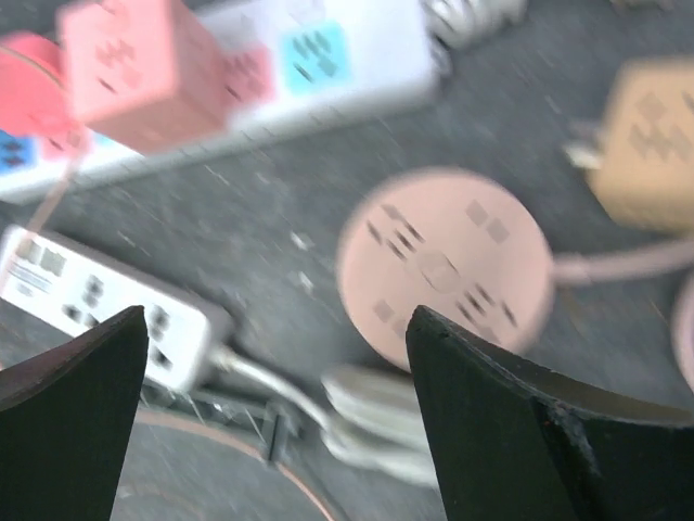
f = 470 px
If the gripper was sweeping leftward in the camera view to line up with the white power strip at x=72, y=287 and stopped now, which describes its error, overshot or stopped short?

stopped short

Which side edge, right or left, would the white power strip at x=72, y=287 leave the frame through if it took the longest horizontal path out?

right

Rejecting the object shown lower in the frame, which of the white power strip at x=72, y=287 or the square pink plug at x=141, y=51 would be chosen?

the square pink plug

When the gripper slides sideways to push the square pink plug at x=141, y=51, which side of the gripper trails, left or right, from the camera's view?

right

